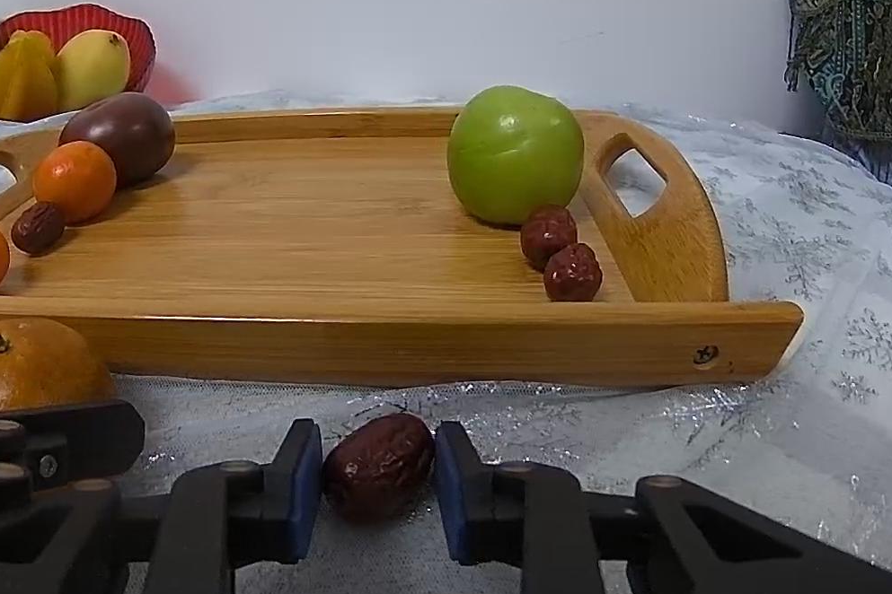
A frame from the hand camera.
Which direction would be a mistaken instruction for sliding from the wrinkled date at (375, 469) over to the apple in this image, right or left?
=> left
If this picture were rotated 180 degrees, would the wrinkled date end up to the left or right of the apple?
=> right
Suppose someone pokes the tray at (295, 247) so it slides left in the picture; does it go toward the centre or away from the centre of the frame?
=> away from the centre
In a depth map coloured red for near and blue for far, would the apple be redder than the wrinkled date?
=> no
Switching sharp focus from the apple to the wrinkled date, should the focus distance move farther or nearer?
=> nearer
